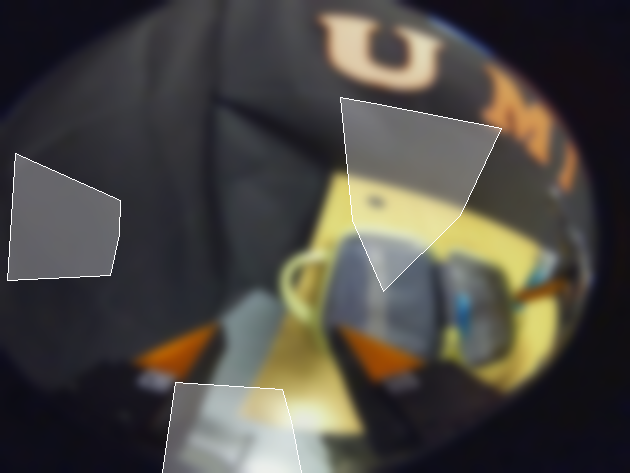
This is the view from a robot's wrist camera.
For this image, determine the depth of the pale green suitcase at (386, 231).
about 17.0 inches

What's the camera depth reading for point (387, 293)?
about 12.9 inches

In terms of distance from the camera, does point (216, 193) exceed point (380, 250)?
yep

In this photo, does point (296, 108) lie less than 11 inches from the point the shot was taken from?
nope

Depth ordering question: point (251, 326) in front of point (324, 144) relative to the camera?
nope

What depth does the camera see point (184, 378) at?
about 2.3 inches

